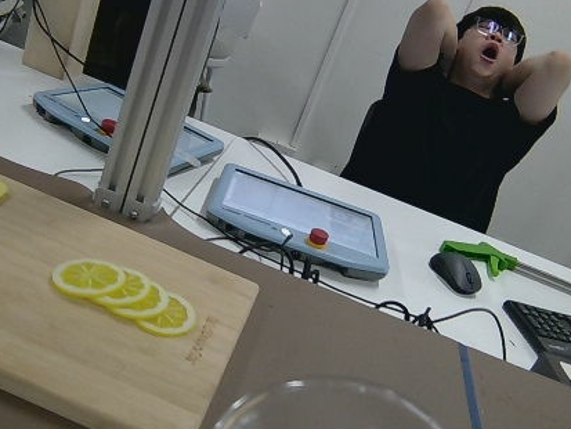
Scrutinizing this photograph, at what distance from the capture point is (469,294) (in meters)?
1.08

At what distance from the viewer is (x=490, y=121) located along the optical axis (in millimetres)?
1665

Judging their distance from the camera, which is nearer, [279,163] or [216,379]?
[216,379]

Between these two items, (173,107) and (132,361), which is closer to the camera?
(132,361)

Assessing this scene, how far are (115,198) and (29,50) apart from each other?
2.541 feet

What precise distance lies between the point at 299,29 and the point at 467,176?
3.566 feet

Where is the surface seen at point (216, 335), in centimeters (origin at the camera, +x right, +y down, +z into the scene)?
(-5.8, 10.2, 54.0)

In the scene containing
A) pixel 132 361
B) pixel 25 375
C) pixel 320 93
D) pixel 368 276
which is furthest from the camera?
pixel 320 93

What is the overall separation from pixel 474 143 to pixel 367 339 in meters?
1.14

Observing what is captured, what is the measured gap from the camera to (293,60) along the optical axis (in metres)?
2.52

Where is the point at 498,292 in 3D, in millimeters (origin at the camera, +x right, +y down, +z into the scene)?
(377, 139, 1146)

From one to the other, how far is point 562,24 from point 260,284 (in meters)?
2.12

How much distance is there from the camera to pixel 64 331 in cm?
47.6

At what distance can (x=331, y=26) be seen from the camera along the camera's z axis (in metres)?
2.46

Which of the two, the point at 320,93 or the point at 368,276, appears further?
the point at 320,93

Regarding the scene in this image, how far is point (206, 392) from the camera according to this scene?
0.48 metres

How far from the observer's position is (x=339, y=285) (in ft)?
3.12

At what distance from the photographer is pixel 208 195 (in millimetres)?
1059

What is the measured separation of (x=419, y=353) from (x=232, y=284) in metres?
0.21

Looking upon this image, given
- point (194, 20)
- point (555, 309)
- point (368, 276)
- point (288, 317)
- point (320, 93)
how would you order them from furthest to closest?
point (320, 93) > point (555, 309) > point (368, 276) > point (288, 317) > point (194, 20)

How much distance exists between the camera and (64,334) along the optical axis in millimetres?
475

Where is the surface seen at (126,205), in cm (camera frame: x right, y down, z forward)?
(-16.9, -1.0, 67.5)

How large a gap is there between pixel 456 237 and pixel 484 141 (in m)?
0.45
